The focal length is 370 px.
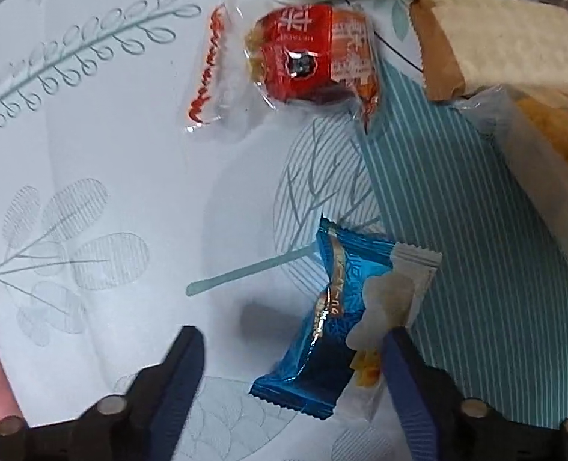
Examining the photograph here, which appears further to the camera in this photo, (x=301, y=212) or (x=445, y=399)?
(x=301, y=212)

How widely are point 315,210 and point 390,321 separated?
5.3cm

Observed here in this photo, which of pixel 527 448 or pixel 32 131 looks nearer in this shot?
pixel 527 448

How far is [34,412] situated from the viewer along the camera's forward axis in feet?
0.48

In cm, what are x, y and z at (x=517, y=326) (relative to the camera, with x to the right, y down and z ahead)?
(11.1, 4.5, 14.6)

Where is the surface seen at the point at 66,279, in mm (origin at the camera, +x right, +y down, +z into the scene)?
(-100, 22, 147)

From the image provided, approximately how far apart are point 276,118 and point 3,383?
0.20 metres

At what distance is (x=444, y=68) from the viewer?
0.14m

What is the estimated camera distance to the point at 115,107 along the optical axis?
0.15m

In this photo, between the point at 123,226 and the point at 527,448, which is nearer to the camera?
the point at 527,448

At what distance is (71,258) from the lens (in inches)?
5.81

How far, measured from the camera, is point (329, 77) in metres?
0.12

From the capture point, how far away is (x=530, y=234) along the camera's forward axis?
0.15 meters

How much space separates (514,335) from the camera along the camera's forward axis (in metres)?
0.15

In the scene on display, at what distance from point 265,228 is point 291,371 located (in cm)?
5.7

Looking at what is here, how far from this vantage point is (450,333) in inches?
5.77

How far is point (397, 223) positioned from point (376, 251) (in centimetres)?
2.2
